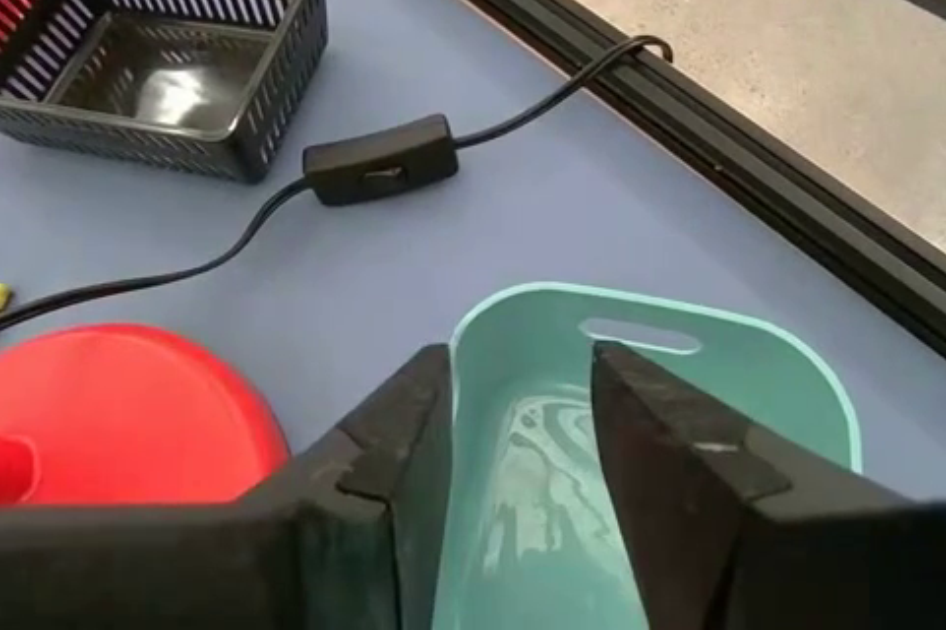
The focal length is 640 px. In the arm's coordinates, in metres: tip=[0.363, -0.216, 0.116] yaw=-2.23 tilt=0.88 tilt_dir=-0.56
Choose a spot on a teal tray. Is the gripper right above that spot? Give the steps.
Teal tray: pixel (535, 571)
Where the gripper would land: (535, 504)
Error right in the picture: about -0.001 m
Error up in the picture: about -0.020 m
Picture right, in the arm's axes = (cos(yaw), sin(yaw)) = (cos(-2.23), sin(-2.23)) = (-0.612, -0.790)
Picture up, in the arm's axes = (-sin(yaw), cos(yaw)) = (0.790, -0.612)
Move = error right * picture right + error up * picture up = -0.001 * (-0.612, -0.790) + (-0.020) * (0.790, -0.612) = (-0.015, 0.013) m
New position = tip + move = (0.363, -0.216) + (-0.015, 0.013) = (0.348, -0.203) m
Length of the move = sqrt((-0.015)^2 + 0.013^2) = 0.01985 m
Lined up (within 0.02 m)? 0.01985 < 0.02, so yes
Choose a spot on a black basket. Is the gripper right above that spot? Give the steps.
Black basket: pixel (126, 42)
Where the gripper would land: (535, 504)
Error right in the picture: about -0.197 m
Error up in the picture: about 0.228 m
Picture right, in the arm's axes = (cos(yaw), sin(yaw)) = (cos(-2.23), sin(-2.23)) = (-0.612, -0.790)
Picture up, in the arm's axes = (-sin(yaw), cos(yaw)) = (0.790, -0.612)
Move = error right * picture right + error up * picture up = -0.197 * (-0.612, -0.790) + 0.228 * (0.790, -0.612) = (0.301, 0.016) m
New position = tip + move = (0.363, -0.216) + (0.301, 0.016) = (0.664, -0.200) m
Length of the move = sqrt(0.301^2 + 0.016^2) = 0.301 m
Lined up (within 0.02 m)? 0.301 >= 0.02, so no
